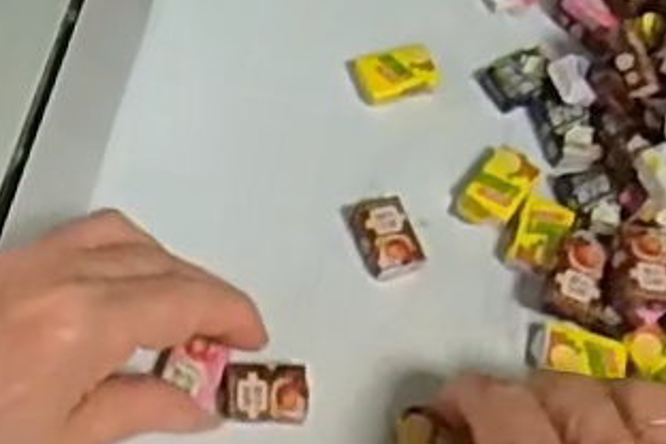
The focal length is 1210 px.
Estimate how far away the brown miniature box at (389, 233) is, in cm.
39.8
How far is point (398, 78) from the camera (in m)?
0.424
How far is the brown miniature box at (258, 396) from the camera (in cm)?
37.2
